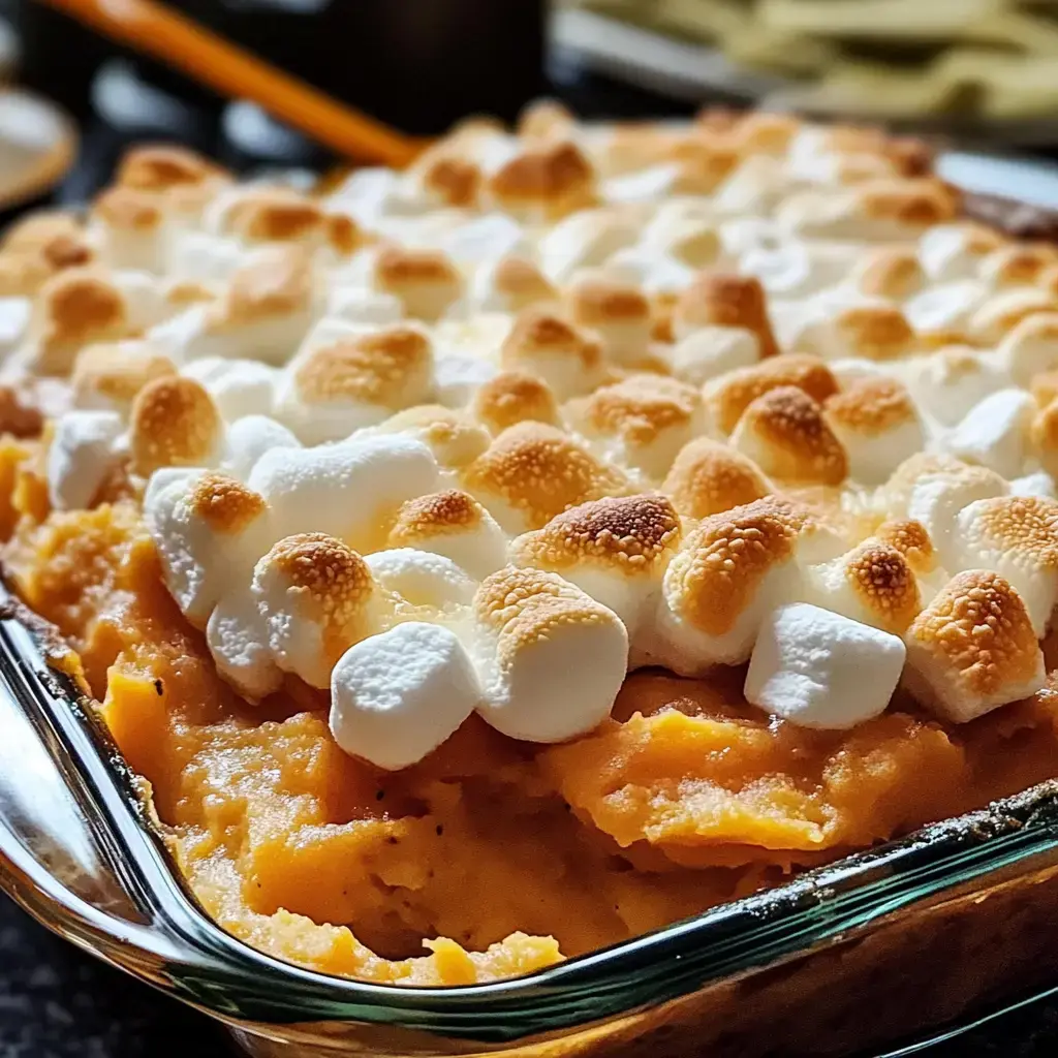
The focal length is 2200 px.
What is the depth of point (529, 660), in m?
0.186
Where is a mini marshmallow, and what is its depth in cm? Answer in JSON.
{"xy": [343, 486], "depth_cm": 20.6}
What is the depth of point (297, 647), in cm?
19.2
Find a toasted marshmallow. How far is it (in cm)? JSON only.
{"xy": [733, 583], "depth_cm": 19.3}
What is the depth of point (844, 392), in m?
0.233
